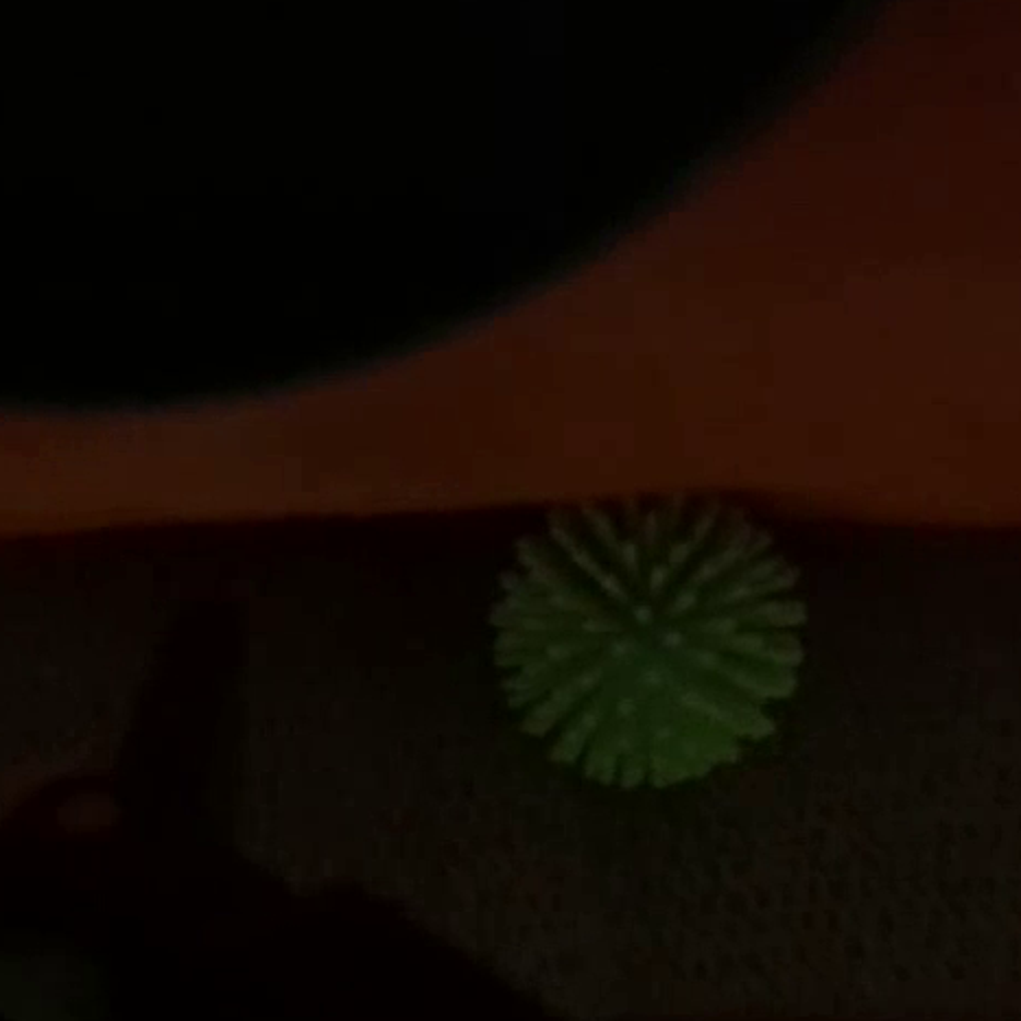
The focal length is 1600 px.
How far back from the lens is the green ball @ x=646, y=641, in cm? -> Depth: 19.2 cm.
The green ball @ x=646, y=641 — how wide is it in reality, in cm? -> 3.8 cm wide.
